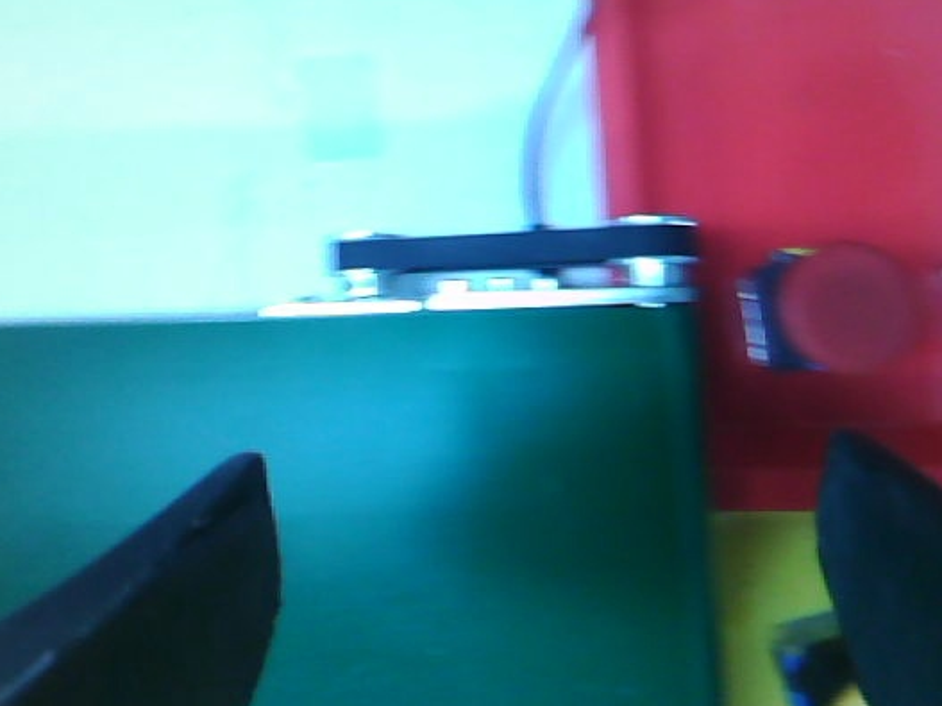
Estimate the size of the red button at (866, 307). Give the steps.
Physical size ≈ 3.8 cm
Edges: (780, 307), (917, 307)
Size in the image = 917 - 780 = 137 px
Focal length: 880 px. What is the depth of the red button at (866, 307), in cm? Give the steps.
Depth = focal length × physical size / size in the image = 880 × 3.8 / 137 = 24.4 cm
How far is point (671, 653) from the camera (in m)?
0.251
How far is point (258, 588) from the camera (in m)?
0.105
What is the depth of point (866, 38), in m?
0.331
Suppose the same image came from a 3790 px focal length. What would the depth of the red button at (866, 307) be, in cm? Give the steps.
Depth = focal length × physical size / size in the image = 3790 × 3.8 / 137 = 105.1 cm
